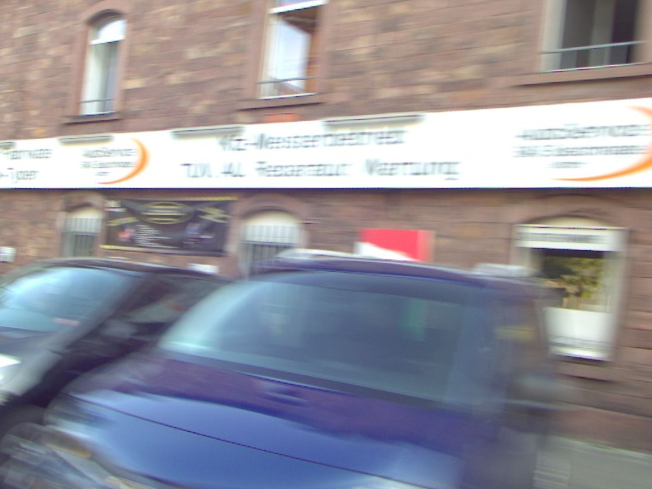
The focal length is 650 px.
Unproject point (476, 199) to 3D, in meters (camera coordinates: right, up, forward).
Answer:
(1.97, 0.56, 9.16)

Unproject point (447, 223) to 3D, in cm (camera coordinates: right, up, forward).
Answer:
(162, 26, 932)

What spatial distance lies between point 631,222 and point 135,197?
26.4 ft

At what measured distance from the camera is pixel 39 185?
1302 centimetres

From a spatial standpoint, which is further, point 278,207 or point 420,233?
point 278,207

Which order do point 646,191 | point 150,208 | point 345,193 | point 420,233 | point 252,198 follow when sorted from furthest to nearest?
point 150,208
point 252,198
point 345,193
point 420,233
point 646,191

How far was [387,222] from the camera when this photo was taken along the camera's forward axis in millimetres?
9664

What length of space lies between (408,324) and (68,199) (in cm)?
896

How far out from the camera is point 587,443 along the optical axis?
8.12m

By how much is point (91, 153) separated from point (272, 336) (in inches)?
370

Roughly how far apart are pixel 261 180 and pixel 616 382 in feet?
18.6

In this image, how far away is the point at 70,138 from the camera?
496 inches

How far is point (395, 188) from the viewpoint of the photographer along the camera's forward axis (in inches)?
373

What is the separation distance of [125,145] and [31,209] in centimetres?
299

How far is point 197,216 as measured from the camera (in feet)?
36.8

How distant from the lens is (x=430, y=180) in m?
9.28

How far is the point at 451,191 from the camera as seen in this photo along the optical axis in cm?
935

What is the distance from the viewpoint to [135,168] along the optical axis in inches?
464

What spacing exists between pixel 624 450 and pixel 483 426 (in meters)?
6.20

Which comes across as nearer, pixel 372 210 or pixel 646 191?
pixel 646 191

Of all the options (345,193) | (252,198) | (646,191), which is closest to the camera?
(646,191)

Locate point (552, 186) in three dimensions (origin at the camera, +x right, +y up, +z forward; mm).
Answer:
(2754, 663, 8594)

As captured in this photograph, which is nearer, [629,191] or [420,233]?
[629,191]
